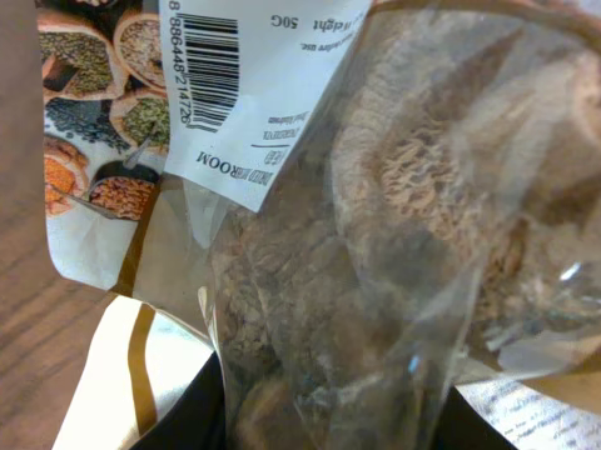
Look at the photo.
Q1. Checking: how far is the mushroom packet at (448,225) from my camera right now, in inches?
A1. 3.4 inches.

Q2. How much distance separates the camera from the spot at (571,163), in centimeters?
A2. 8.2 centimeters.

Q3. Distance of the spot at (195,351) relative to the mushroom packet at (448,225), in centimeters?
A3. 6.9 centimeters.

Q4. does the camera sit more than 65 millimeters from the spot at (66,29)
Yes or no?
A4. Yes.

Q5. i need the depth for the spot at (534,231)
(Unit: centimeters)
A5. 8.5 centimeters.

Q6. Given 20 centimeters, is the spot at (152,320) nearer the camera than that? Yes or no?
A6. Yes.

